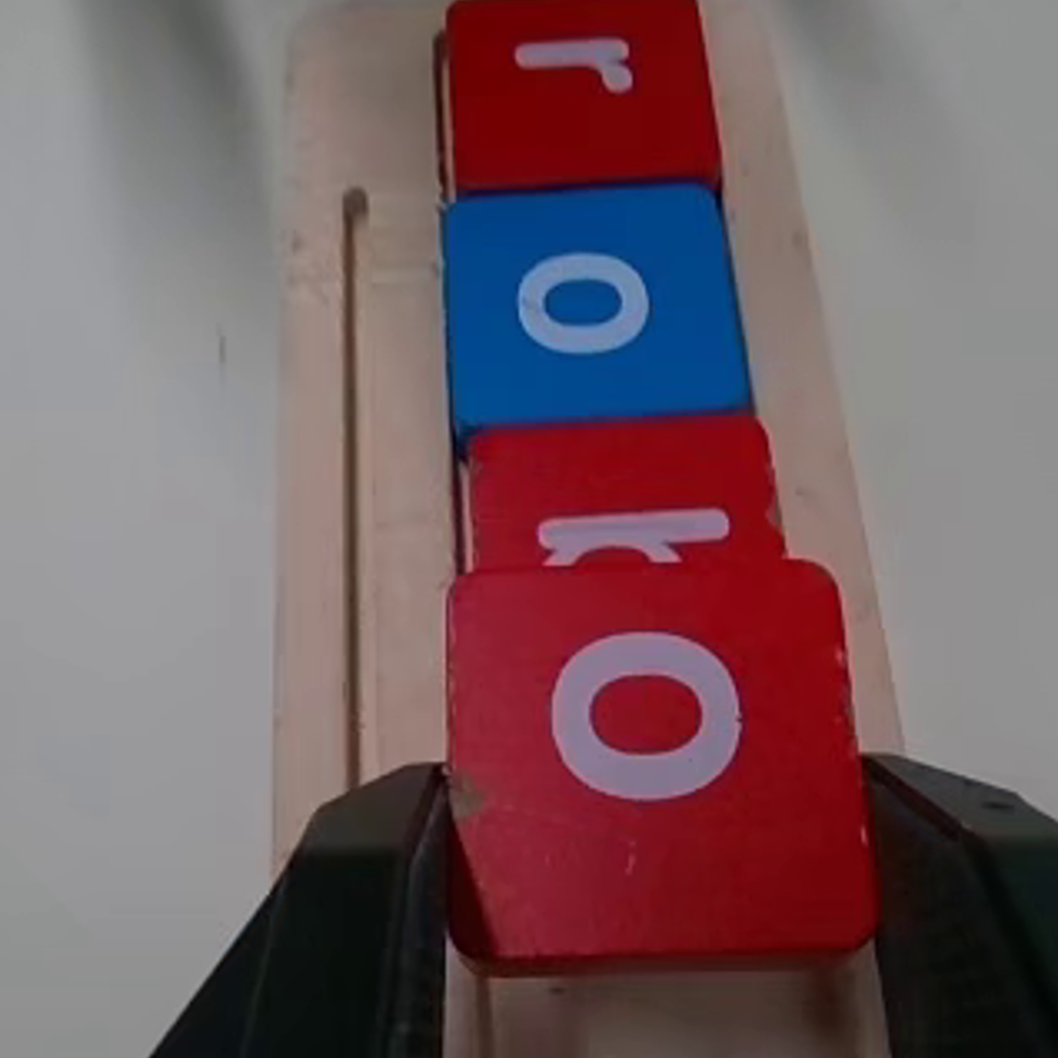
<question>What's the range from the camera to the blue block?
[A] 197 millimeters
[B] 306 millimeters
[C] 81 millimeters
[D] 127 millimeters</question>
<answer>[D] 127 millimeters</answer>
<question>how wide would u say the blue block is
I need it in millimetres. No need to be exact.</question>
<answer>28 millimeters</answer>
